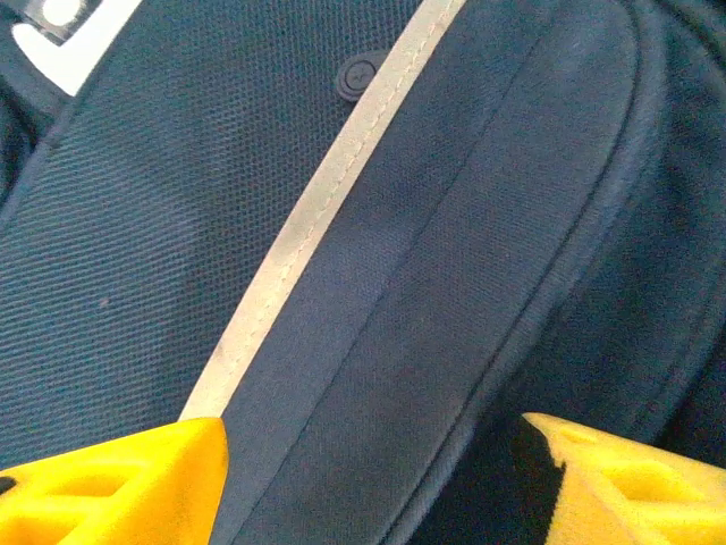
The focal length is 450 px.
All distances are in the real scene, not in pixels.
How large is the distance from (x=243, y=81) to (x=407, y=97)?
49 millimetres

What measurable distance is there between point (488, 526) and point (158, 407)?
0.286ft

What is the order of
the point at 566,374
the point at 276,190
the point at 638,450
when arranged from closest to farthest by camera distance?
the point at 638,450 → the point at 566,374 → the point at 276,190

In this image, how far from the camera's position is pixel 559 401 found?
10.1 centimetres

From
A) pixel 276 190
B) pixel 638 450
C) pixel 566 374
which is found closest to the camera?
pixel 638 450

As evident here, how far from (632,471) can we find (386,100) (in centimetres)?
9.6

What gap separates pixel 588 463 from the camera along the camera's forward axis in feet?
0.223

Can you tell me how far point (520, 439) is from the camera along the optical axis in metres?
0.086

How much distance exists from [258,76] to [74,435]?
111 mm

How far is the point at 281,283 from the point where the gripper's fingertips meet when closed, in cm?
4.4

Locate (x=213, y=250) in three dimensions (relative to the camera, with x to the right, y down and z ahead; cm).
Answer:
(-3.9, -0.6, 12.1)

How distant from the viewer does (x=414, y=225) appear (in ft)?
0.353

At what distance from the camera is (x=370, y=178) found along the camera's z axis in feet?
0.371

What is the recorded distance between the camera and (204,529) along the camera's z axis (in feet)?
0.284

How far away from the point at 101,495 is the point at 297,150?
0.090m

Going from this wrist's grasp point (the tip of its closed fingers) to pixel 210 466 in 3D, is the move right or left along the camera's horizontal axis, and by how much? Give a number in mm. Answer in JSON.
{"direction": "left", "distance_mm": 31}

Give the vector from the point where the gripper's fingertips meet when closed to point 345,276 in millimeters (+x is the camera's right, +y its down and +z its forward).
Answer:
(-4, -34, 15)

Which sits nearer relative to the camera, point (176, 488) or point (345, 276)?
point (176, 488)

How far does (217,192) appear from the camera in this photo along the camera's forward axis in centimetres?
12.3

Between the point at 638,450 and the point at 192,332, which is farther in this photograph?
the point at 192,332

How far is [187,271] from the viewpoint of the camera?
4.76 inches

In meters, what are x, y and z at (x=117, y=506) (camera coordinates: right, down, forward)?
(-0.033, 0.032, 0.061)

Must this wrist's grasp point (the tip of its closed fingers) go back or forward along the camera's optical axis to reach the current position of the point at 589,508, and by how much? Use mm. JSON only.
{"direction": "back", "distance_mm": 34}

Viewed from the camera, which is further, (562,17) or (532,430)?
(562,17)

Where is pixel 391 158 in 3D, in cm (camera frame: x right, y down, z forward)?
(0.9, -2.9, 11.3)

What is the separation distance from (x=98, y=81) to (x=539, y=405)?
6.26 inches

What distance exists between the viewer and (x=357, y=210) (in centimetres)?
11.2
